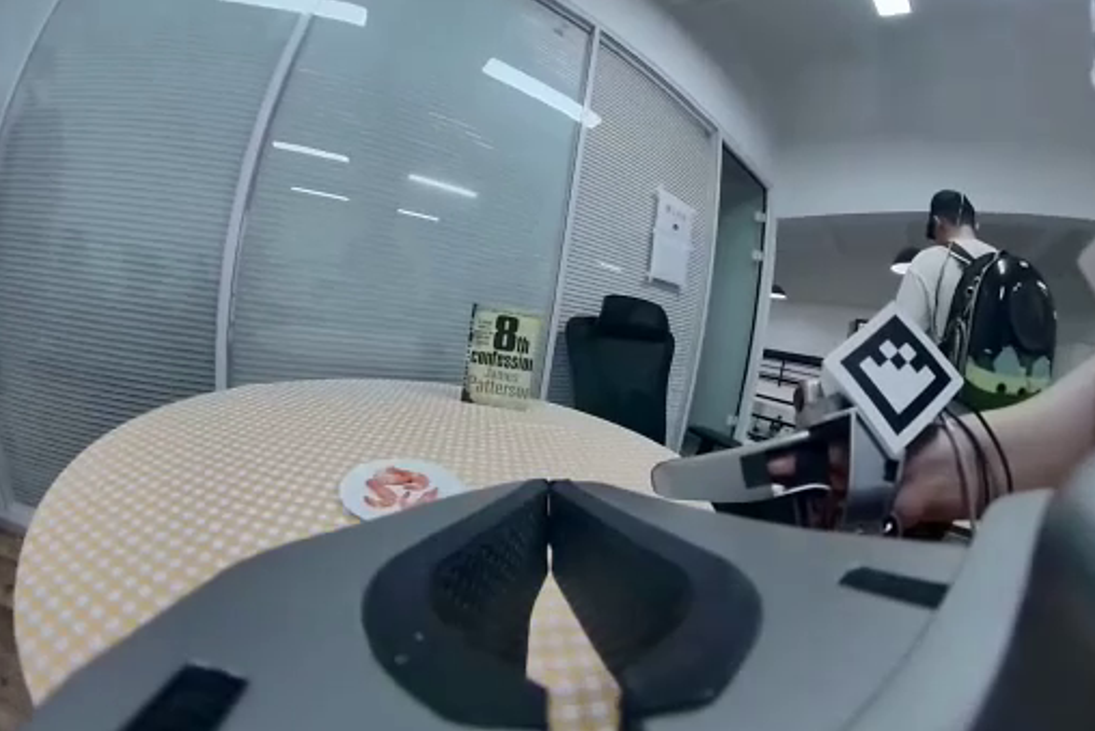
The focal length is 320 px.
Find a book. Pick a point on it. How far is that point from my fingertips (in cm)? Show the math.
Where the fingertips would meet: pixel (560, 472), depth ≈ 11.0 cm
Book: pixel (501, 356), depth ≈ 80.1 cm
Ahead = object depth − fingertip depth = 80.1 − 11.0 = 69.1 cm
Right of the fingertips ≈ -10.1 cm
Down from the fingertips ≈ 3.0 cm
Straight-line distance = √(ahead² + right² + down²) = √(69.1² + (-10.1)² + 3.0²) = 69.9 cm
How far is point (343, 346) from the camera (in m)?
0.891
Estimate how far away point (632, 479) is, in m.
0.501
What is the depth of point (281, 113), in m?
0.700
